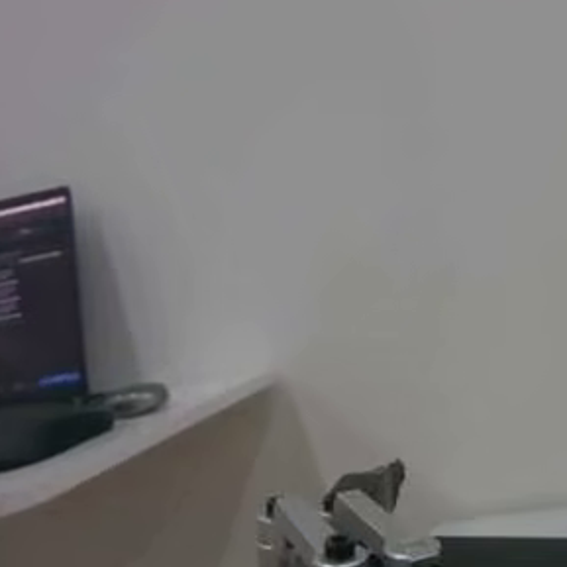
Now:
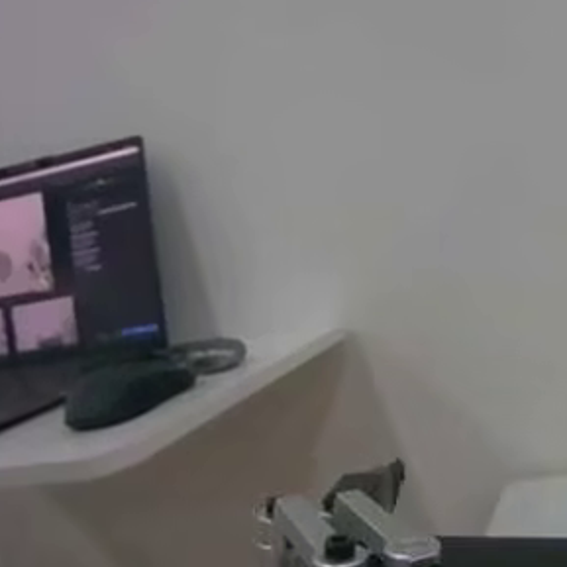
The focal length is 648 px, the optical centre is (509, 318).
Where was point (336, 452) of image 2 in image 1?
[262, 500]
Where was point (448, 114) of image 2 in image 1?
[374, 167]
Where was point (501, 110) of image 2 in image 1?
[424, 164]
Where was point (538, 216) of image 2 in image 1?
[460, 263]
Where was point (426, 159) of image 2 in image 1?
[353, 209]
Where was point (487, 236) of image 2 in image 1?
[412, 282]
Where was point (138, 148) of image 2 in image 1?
[65, 197]
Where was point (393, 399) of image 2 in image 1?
[320, 443]
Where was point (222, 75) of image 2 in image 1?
[154, 128]
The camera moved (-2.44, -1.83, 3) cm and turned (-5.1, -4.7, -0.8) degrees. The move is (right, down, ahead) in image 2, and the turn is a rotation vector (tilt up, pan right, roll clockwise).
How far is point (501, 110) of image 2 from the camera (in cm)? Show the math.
In image 1: (424, 164)
Lens distortion: small
Without the rotation = (424, 164) rotated by (5.1, 4.7, 0.8) degrees = (479, 102)
Shift in x = 479 - 501 = -22 px
Pixels from centre = 479 - 509 = -30 px
Depth = (focal length * move right - pixels from centre * move ahead) / shift = (648 * (-2.44) - (-30) * 3) / (-22) = (-1581.12 - (-90)) / (-22) = -1491.12 / (-22) = 67.8 cm
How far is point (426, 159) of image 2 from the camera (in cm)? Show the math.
In image 1: (353, 209)
Lens distortion: small
Without the rotation = (353, 209) rotated by (5.1, 4.7, 0.8) degrees = (408, 149)
Shift in x = 408 - 426 = -18 px
Pixels from centre = 408 - 509 = -101 px
Depth = (focal length * move right - pixels from centre * move ahead) / shift = (648 * (-2.44) - (-101) * 3) / (-18) = (-1581.12 - (-303)) / (-18) = -1278.12 / (-18) = 71.0 cm
